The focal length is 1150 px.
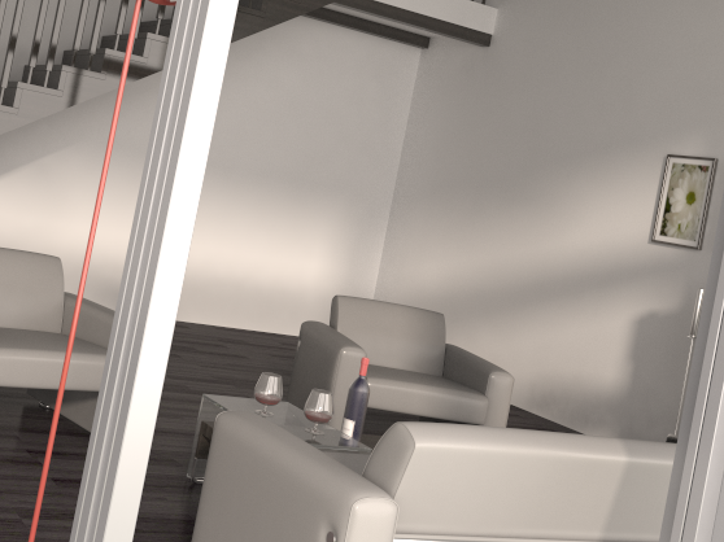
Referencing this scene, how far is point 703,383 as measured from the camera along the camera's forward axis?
295cm

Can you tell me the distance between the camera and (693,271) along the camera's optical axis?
7.35 metres

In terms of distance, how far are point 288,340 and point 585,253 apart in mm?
2683

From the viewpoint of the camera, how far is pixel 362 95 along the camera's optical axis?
9.95 m

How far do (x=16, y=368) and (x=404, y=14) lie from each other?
17.4 feet

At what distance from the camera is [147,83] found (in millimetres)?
8916

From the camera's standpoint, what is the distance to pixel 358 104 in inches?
392

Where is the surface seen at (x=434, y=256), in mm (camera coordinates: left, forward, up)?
(-592, 9645, 129)

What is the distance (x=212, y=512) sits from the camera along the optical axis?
347cm

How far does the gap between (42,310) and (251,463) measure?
2253 millimetres

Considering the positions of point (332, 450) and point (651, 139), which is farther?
point (651, 139)

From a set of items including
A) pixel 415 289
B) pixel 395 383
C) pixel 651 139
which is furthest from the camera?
pixel 415 289

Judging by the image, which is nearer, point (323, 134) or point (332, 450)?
point (332, 450)

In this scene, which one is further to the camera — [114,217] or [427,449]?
[114,217]

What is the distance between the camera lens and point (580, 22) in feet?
27.8

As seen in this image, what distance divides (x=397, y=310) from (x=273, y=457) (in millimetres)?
3299

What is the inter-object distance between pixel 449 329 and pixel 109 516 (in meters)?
7.40

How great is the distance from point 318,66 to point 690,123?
3.39 meters

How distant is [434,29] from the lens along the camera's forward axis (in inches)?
357

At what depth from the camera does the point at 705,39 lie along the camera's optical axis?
748 cm

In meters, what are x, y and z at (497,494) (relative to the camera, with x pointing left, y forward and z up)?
(-0.36, 3.16, -0.59)

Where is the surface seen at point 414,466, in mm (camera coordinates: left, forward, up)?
(-129, 2978, -487)

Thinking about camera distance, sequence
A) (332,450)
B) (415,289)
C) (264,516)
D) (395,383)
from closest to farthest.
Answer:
1. (264,516)
2. (332,450)
3. (395,383)
4. (415,289)
